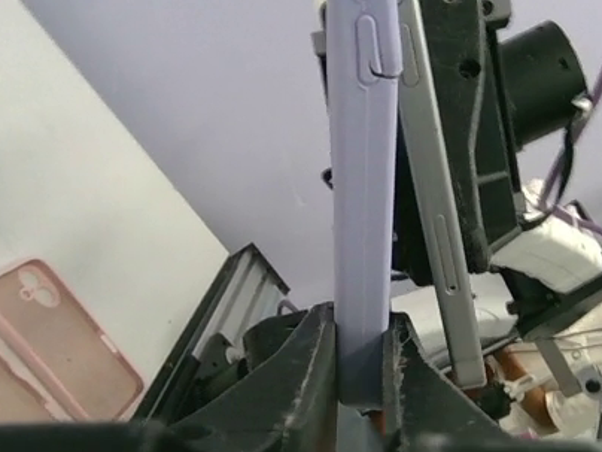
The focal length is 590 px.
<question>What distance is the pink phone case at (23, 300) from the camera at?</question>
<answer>Depth: 461 millimetres.</answer>
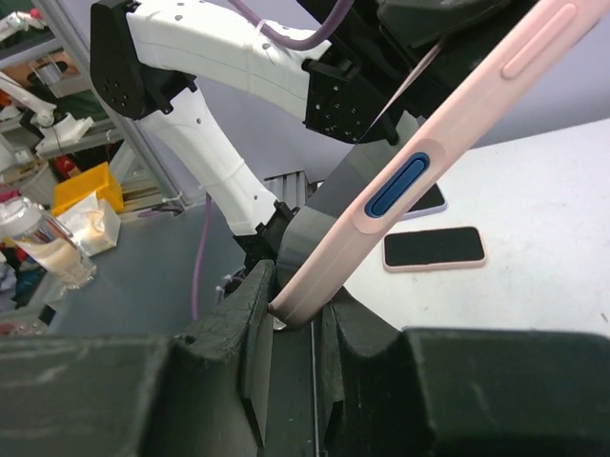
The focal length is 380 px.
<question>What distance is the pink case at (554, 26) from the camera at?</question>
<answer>Depth: 76 millimetres.</answer>
